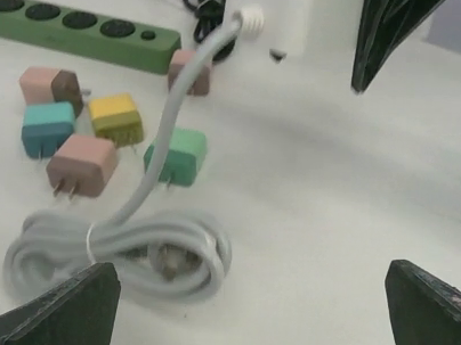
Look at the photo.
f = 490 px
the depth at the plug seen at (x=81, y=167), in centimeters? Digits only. 38.5
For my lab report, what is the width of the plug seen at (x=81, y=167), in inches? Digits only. 2.0
